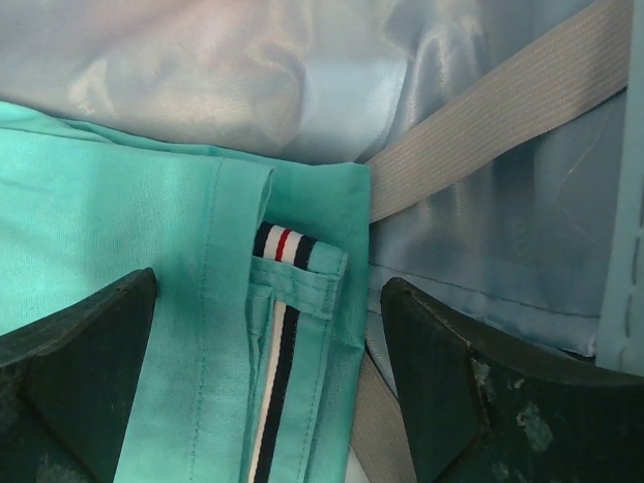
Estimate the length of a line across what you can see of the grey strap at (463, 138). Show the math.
True span ≈ 8.1 cm
Edge pixels: (373, 197), (630, 31)
Span in the image = √((630 − 373)² + (197 − 31)²) = 306 px
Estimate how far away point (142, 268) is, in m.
0.141
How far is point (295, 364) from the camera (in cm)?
13.9
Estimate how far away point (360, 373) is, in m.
0.157
